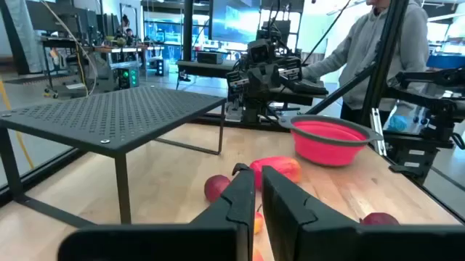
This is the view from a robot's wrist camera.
Checking alignment with the black perforated plate at x=126, y=116: does the arm go left or right?
Answer:
Left.
How far does the hand need to go straight ahead to be even with the black perforated plate at x=126, y=116?
Answer:
23.8 cm.
